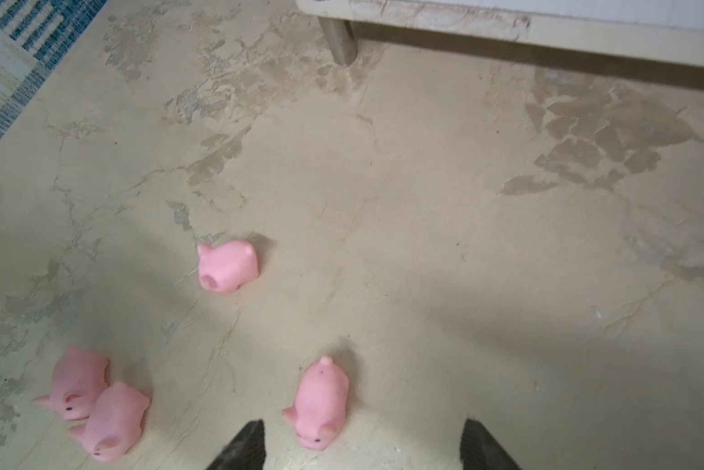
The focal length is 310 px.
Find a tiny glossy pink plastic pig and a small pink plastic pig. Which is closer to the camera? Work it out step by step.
Tiny glossy pink plastic pig: at (110, 432), depth ≈ 19.9 cm
Small pink plastic pig: at (318, 409), depth ≈ 17.0 cm
Compare the depths: 17.0 < 19.9
Answer: small pink plastic pig
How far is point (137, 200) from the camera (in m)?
0.288
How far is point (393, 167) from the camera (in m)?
0.234
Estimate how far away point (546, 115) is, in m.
0.217
